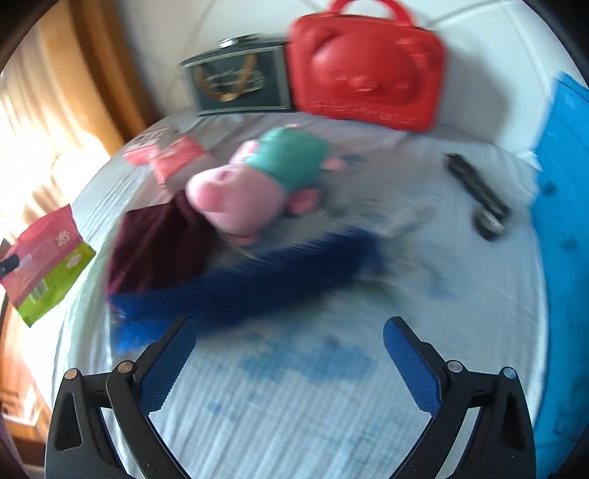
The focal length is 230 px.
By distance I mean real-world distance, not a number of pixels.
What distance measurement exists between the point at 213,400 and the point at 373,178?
349mm

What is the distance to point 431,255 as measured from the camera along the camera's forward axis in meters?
0.238

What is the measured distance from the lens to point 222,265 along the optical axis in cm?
25.0

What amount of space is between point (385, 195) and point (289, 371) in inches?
9.99

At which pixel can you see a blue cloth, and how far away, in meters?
(258, 280), 0.232 meters

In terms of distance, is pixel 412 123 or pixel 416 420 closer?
pixel 416 420

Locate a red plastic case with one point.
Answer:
(368,74)

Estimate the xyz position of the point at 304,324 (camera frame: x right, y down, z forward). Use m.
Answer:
(0.011, 0.072, 0.211)

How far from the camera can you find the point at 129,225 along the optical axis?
27.0cm

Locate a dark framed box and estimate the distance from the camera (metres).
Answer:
(239,81), 0.388 metres

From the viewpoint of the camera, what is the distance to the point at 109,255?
254 millimetres

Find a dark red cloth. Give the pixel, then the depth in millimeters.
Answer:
[155,243], 248 millimeters

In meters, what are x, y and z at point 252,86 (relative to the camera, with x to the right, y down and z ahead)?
(-0.088, -0.356, 0.396)

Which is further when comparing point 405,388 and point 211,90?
point 211,90

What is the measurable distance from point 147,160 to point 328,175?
0.387 m

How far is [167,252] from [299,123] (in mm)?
353

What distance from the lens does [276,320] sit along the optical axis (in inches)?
8.47

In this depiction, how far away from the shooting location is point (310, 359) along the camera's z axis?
0.193 m

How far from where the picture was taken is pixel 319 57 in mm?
279

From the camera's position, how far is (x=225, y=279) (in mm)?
232

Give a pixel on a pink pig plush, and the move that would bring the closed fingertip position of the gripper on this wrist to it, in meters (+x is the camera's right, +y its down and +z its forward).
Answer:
(258, 184), offset (-0.037, -0.105, 0.103)

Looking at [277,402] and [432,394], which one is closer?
[432,394]
